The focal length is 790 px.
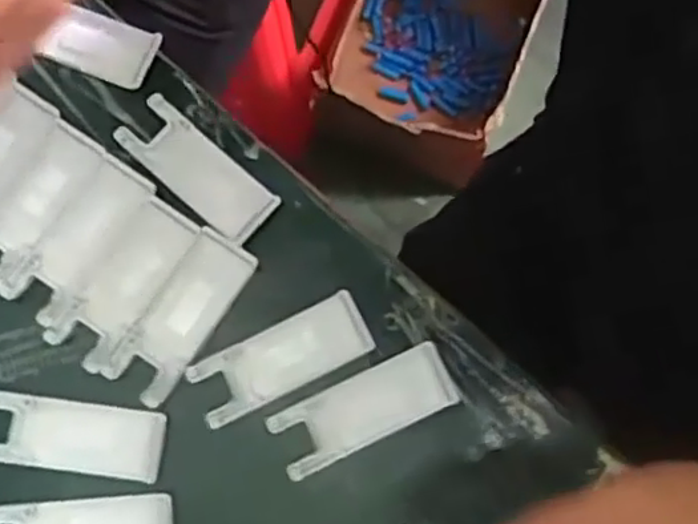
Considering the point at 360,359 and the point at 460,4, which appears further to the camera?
the point at 460,4

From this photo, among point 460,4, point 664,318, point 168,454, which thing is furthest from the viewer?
point 460,4

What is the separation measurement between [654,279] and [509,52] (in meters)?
0.771

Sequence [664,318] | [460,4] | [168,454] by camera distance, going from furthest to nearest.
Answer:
1. [460,4]
2. [664,318]
3. [168,454]

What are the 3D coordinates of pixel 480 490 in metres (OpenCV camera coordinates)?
(0.078, 0.136, 0.470)

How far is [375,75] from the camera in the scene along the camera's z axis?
1.363 metres

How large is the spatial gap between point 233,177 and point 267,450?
0.541ft

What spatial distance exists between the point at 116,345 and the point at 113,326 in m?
0.011

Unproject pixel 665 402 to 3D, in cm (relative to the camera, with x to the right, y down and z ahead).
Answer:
(26.6, 11.8, 66.3)

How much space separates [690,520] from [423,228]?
44.5cm

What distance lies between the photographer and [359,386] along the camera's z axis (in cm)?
46.4

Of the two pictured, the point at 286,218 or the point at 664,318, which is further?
the point at 664,318

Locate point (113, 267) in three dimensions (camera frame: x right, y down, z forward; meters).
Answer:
(-0.141, 0.004, 0.475)

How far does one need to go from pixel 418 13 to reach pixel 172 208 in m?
0.978

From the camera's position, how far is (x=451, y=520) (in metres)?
0.459

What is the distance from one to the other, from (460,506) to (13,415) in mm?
265

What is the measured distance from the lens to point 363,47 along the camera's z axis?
4.449 feet

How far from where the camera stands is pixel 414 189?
1334 mm

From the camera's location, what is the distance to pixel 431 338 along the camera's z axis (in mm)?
470

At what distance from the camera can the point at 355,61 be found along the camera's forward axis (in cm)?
136.0

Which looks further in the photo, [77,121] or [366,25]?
[366,25]

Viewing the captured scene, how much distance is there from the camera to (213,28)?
75.2 cm

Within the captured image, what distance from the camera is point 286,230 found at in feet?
1.587
